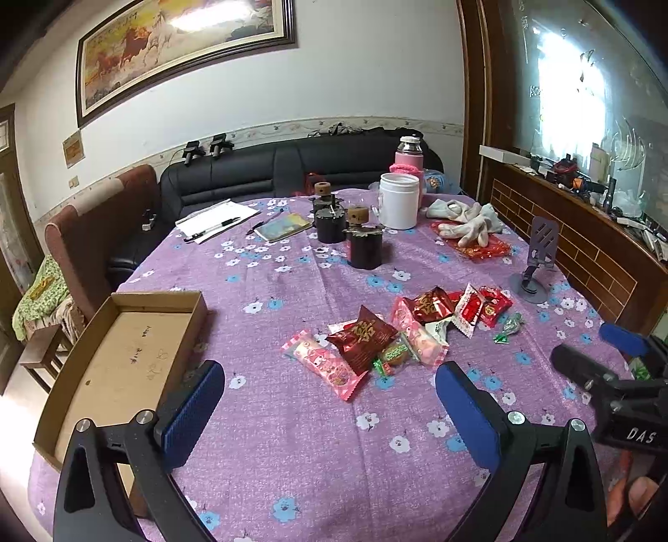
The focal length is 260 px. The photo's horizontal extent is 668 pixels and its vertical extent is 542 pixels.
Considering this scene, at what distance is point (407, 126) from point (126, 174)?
192.8 cm

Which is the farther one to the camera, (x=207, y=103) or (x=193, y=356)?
(x=207, y=103)

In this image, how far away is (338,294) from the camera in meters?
0.361

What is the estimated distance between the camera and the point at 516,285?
0.353 m

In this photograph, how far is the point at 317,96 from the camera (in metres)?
1.323

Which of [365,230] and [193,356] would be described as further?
[365,230]

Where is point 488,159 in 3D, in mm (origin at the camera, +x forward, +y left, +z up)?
(1120, -900, 725)

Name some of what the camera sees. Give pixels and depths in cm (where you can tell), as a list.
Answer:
- empty cardboard tray (124, 355): 26.7 cm
- wooden cabinet (585, 250)
- phone stand (537, 258): 30.8 cm
- pink flask (409, 156): 51.3 cm
- white canister (399, 200): 47.9 cm

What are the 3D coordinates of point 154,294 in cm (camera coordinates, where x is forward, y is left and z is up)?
(32.3, 26.6, -1.1)

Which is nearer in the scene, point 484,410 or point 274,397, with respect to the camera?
point 484,410

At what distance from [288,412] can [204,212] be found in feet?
2.073

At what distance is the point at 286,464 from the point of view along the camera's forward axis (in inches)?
7.16

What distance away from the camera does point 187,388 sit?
0.081m

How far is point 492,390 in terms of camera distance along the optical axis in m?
0.221

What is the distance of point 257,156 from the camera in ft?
4.394

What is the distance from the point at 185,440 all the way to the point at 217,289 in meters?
0.348

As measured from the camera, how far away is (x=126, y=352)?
0.894 ft

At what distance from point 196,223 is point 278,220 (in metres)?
0.240
